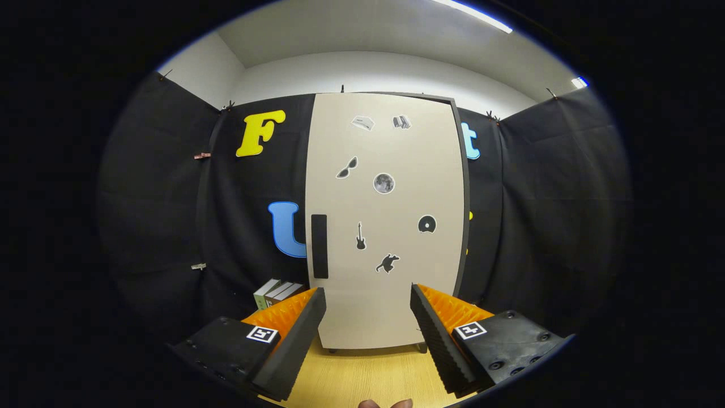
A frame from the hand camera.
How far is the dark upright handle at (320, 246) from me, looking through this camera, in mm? 322
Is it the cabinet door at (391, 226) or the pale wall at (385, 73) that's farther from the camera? pale wall
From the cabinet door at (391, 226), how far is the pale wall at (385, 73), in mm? 1205
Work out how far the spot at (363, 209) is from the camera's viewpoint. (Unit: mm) 330
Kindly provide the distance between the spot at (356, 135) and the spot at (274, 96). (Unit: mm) 971
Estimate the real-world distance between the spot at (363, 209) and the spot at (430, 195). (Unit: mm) 129
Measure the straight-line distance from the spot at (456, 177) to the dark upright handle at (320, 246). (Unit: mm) 305
